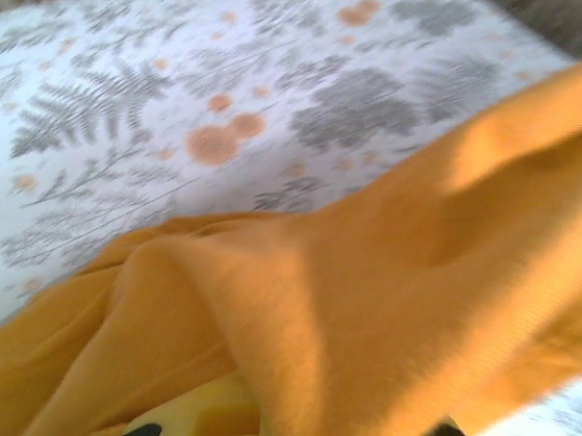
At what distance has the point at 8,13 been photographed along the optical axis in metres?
0.42

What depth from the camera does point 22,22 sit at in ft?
1.37

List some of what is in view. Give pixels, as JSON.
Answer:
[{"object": "t-shirt", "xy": [361, 290]}]

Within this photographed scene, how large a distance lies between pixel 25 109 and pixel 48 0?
0.19 meters

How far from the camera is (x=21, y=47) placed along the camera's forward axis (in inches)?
15.67

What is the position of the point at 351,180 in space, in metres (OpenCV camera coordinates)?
(0.054, -0.034, 0.367)

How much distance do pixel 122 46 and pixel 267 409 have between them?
44.6 centimetres

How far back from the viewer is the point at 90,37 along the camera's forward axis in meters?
0.42

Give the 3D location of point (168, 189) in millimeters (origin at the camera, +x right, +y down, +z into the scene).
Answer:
(-101, -23, 332)

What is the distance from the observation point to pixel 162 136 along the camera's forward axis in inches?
14.24

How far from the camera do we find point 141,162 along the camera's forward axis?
0.34 meters

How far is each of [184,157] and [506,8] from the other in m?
0.56

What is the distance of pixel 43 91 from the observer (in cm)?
37.0

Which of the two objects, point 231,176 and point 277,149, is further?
point 277,149

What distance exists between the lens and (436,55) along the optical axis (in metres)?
0.50

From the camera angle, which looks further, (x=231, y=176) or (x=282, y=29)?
(x=282, y=29)

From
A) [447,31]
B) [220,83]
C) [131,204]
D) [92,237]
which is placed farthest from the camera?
[447,31]

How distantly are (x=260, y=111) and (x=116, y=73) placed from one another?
0.486 ft
